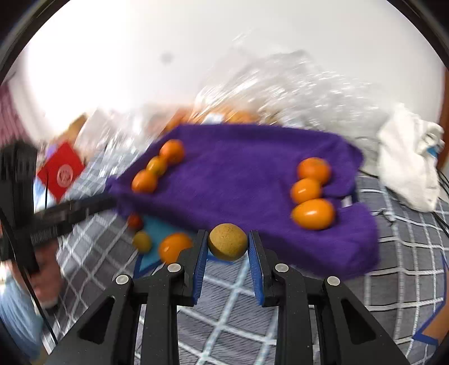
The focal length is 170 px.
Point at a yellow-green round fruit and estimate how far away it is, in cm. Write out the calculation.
Location: (228, 242)
Edge pixels: (208, 242), (247, 242)
Apparent span = 247 - 208 = 39 px
Real span: about 2.5 cm
Depth = focal length * real span / apparent span = 170 * 2.5 / 39 = 10.9 cm
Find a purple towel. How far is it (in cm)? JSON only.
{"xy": [236, 175], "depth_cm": 25.1}
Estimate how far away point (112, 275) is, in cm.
15.9
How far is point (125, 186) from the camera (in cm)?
24.1
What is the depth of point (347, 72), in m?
0.247
